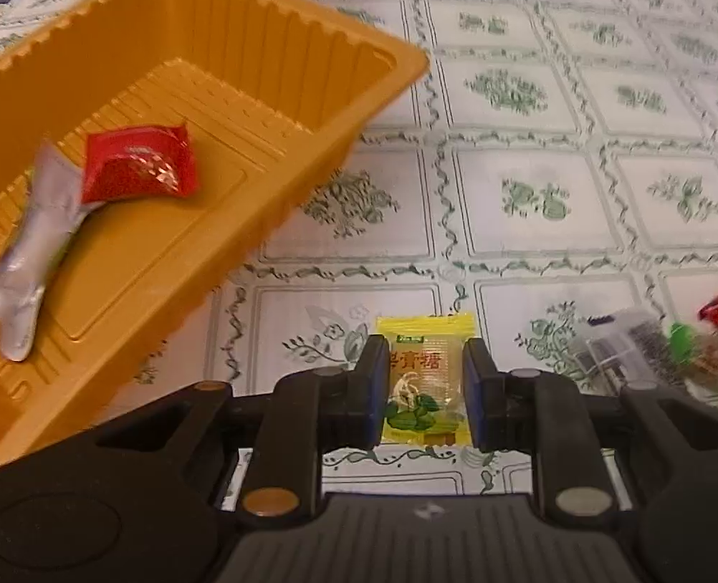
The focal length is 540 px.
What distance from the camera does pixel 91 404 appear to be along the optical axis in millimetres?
191

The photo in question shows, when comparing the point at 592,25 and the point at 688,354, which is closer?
the point at 688,354

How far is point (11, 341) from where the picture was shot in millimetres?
212

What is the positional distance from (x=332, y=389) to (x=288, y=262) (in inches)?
6.03

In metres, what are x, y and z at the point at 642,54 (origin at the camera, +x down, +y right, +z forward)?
(-0.184, 0.221, 0.347)

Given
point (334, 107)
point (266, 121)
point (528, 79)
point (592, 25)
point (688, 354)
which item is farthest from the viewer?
point (592, 25)

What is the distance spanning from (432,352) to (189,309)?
5.16 inches

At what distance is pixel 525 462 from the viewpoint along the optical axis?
7.94 inches

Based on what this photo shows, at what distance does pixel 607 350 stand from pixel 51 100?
328 mm

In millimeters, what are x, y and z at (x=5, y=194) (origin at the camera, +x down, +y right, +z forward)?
(-49, -217, 270)

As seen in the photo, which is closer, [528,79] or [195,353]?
[195,353]

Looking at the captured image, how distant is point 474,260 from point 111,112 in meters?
0.240

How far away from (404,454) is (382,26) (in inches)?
11.64

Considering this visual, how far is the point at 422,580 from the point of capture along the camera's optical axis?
2.06 inches

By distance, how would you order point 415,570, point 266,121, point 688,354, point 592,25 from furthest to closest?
point 592,25
point 266,121
point 688,354
point 415,570

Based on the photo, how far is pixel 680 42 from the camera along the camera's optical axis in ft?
1.195

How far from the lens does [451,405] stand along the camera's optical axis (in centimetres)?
13.1

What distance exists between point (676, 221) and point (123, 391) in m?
0.298

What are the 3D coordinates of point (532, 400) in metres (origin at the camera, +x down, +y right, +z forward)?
(0.021, 0.032, 0.097)

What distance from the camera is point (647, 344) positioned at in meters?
0.204

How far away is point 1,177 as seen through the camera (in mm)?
264

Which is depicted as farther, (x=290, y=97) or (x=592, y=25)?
(x=592, y=25)

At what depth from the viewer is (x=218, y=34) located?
0.958 feet
